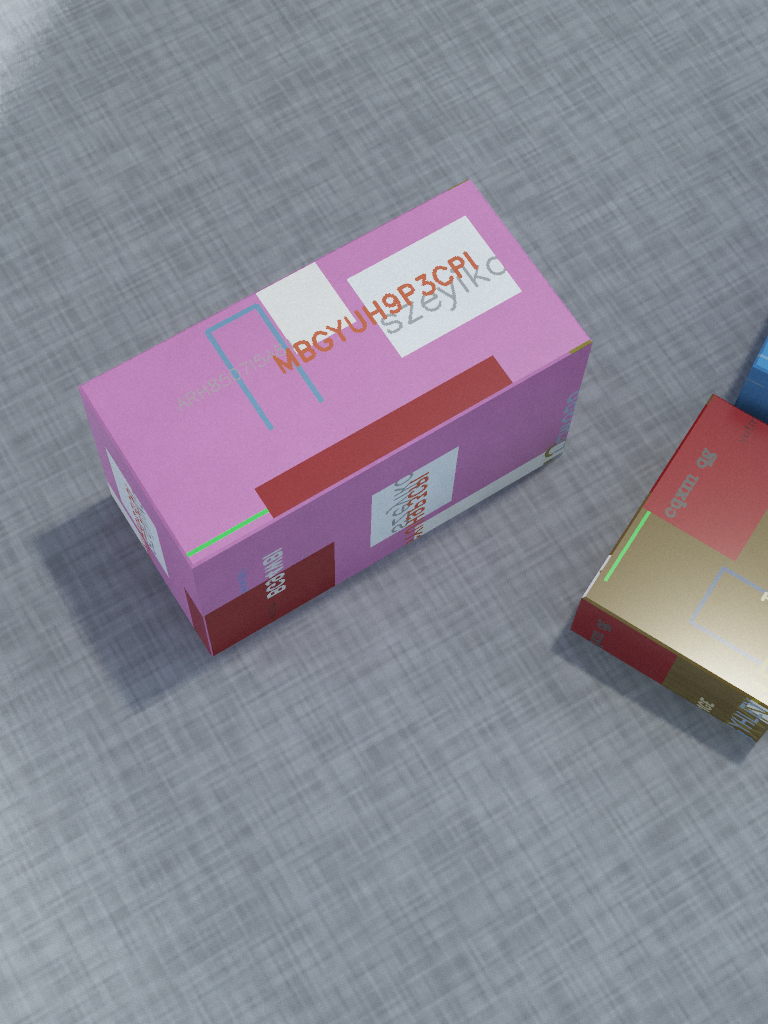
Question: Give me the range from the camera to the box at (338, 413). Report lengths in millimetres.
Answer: Approximately 506 millimeters.

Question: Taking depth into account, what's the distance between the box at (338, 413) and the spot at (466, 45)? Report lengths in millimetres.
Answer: Around 210 millimeters, point to point.

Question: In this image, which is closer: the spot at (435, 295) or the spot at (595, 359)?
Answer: The spot at (435, 295) is closer.

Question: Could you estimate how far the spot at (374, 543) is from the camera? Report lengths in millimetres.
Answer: Its depth is about 558 millimeters.

